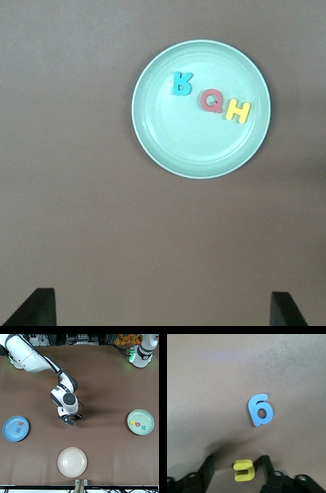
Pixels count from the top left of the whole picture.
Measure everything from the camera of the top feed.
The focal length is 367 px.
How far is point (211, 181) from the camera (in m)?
0.583
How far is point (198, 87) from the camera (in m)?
0.538
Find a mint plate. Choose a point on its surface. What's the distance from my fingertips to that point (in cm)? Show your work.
Where the fingertips would meet: at (163, 309), depth ≈ 16.4 cm
Mint plate: at (185, 145), depth ≈ 56.2 cm
Forward = object depth - fingertip depth = 56.2 - 16.4 = 39.8 cm
Right of the fingertips ≈ 0.8 cm
Down from the fingertips ≈ -10.2 cm
Total distance = √(forward² + right² + down²) = √(39.8² + 0.8² + (-10.2)²) = 41.1 cm
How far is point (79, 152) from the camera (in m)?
0.579
